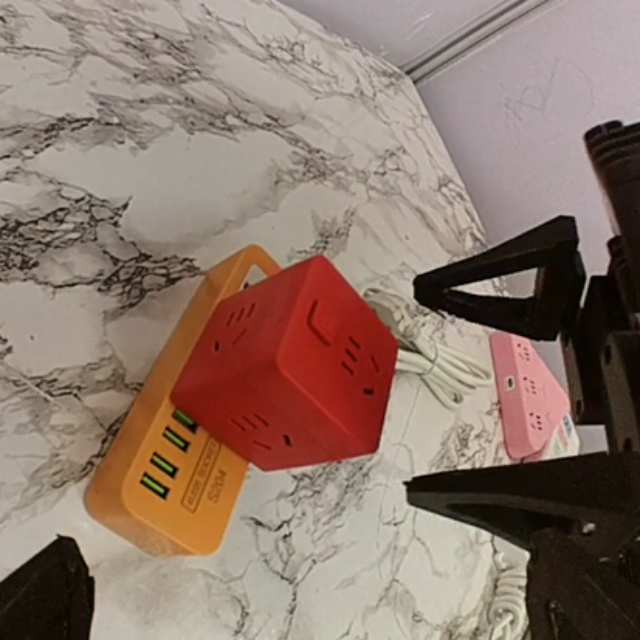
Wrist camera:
The red plug block near (287, 374) stays where it is. Does the orange power strip need to be moved left or right to reach it?
(A) left (B) right
(B) right
In the image, to move the red plug block near (287, 374) to the orange power strip, is the direction down or up?
(A) down (B) up
(A) down
Is the measured width of the red plug block near (287, 374) below 0.04 m?
(A) No (B) Yes
(A) No
